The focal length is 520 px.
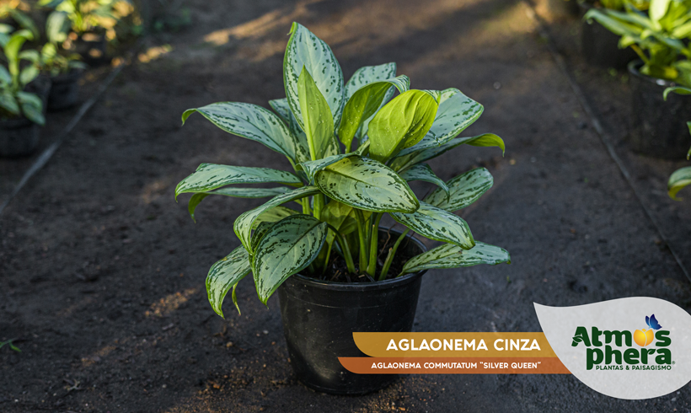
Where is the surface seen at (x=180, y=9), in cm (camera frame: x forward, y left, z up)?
(586, 187, 223)

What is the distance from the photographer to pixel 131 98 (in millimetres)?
3914

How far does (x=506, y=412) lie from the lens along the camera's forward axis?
1.59 m

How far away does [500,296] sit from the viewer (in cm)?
209

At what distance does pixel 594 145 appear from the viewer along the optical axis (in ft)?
10.5

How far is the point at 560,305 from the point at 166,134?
2650 mm

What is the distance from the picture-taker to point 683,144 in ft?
9.64

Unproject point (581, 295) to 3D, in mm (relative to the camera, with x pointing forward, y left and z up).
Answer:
(2076, -947, -357)

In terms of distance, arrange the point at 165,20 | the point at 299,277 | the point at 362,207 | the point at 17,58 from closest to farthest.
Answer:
the point at 362,207, the point at 299,277, the point at 17,58, the point at 165,20

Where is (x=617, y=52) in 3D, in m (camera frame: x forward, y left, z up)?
(4.02, -2.12, 1.20)

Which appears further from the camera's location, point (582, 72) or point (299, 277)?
point (582, 72)

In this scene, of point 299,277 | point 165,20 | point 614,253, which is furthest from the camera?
point 165,20

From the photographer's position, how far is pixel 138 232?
2.50 meters

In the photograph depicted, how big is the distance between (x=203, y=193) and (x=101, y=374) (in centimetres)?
76

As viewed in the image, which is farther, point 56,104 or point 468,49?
point 468,49

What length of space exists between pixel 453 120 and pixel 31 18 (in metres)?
4.19

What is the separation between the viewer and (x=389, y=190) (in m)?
1.15

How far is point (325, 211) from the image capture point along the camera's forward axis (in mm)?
1421

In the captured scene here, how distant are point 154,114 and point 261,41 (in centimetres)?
182

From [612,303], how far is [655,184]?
1130 millimetres

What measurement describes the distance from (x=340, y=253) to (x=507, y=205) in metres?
1.38

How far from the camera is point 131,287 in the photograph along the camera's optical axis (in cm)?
213
